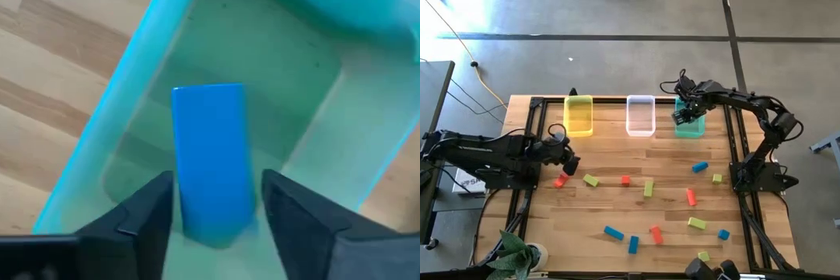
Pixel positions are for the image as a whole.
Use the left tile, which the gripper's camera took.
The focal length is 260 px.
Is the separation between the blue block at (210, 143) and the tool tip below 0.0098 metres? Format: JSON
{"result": false}
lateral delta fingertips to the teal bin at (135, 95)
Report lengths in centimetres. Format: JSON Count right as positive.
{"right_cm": -5.0}
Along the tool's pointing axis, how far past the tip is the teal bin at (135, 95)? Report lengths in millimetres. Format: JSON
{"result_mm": 75}
